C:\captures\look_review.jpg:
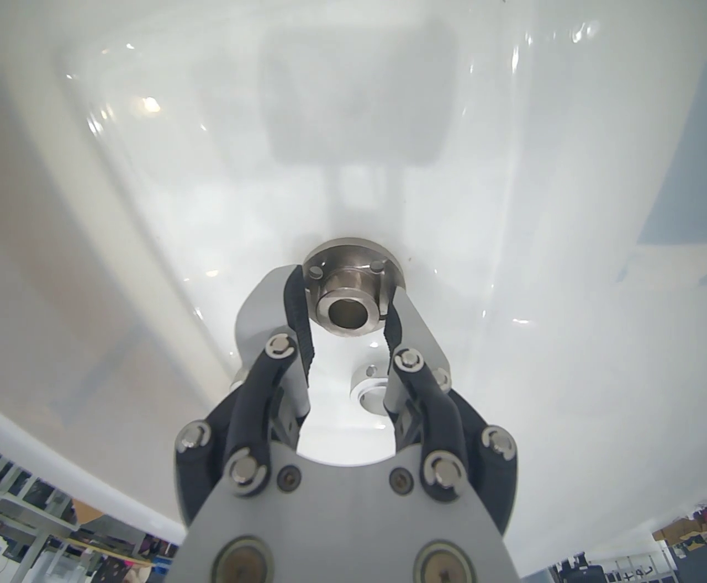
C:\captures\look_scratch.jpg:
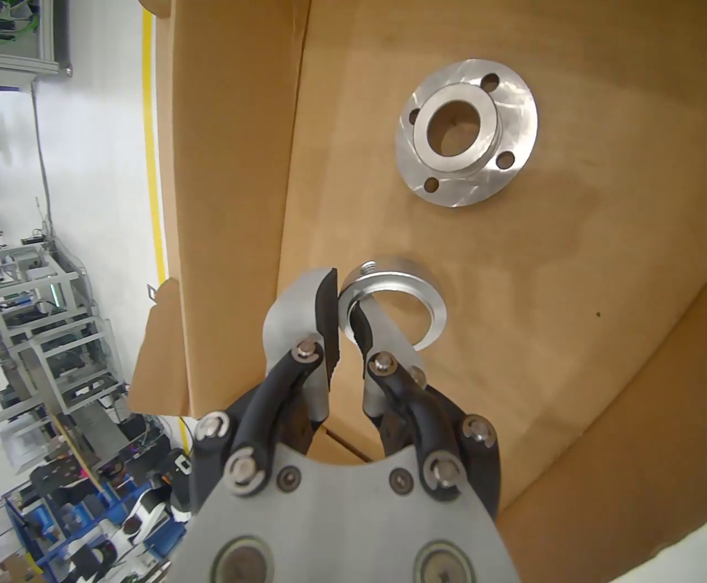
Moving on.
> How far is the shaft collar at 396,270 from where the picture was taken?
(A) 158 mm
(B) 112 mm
(B) 112 mm
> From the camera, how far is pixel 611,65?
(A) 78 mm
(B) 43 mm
(A) 78 mm
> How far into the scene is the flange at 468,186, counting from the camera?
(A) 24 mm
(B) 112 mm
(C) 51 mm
(B) 112 mm
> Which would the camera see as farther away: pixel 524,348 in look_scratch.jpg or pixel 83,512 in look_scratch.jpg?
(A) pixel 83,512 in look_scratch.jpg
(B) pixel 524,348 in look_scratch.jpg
(A) pixel 83,512 in look_scratch.jpg
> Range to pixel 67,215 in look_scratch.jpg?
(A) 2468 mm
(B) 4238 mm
(A) 2468 mm
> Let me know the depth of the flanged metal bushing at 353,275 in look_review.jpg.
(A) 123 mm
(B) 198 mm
(A) 123 mm
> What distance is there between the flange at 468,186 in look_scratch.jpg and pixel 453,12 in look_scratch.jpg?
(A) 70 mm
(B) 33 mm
(A) 70 mm
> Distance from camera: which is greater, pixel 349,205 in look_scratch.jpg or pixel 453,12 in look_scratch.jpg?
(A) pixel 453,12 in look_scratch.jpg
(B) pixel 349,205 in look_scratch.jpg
(B) pixel 349,205 in look_scratch.jpg
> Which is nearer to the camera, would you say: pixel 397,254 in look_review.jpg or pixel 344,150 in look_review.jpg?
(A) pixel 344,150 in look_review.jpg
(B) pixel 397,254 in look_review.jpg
(A) pixel 344,150 in look_review.jpg
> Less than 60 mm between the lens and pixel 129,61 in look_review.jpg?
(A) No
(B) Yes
(A) No
